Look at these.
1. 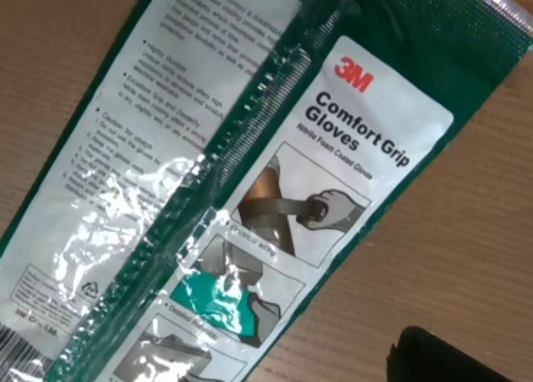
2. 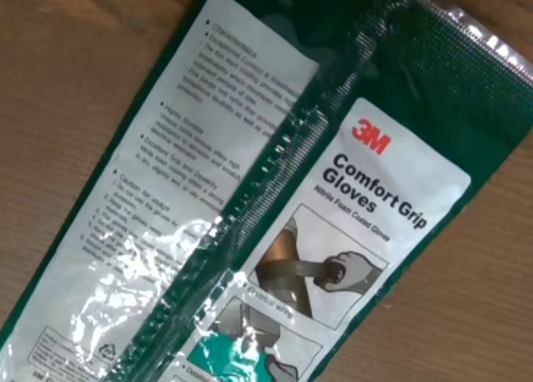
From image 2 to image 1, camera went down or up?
Down.
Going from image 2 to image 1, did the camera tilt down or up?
Down.
